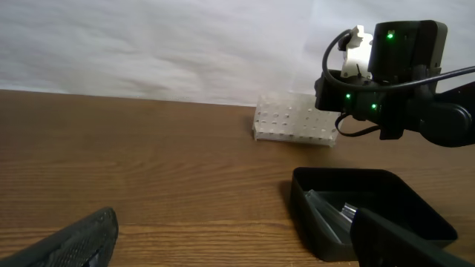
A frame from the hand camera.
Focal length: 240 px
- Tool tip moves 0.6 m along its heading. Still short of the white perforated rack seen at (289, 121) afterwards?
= No.
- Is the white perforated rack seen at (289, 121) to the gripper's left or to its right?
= right
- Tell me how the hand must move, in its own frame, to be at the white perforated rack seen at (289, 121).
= Right: 0.092 m, down: 0.121 m, forward: 0.386 m.
